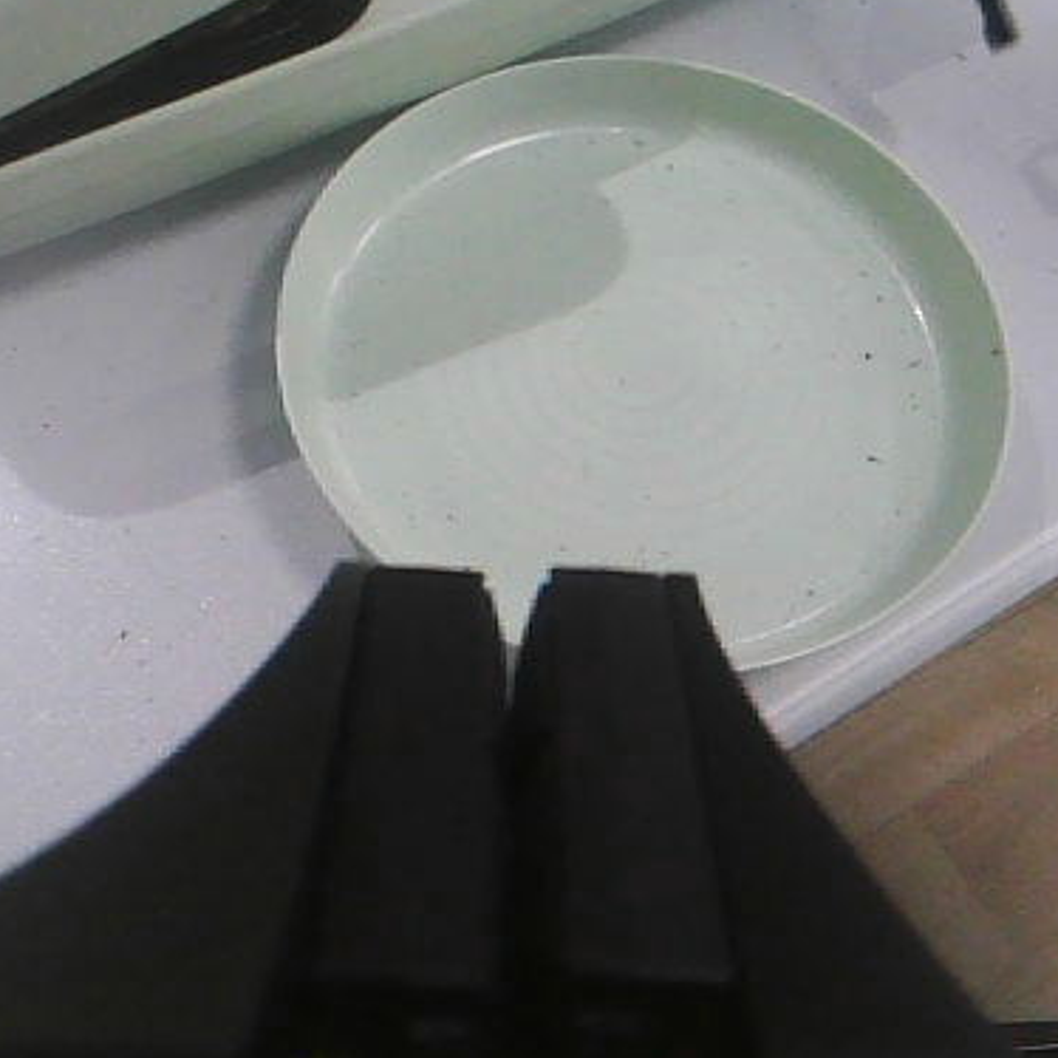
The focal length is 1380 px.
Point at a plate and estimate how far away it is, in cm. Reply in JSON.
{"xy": [632, 315], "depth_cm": 37.0}
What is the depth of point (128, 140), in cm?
32.7
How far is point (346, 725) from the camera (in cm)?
9.2
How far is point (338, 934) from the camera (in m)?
0.074
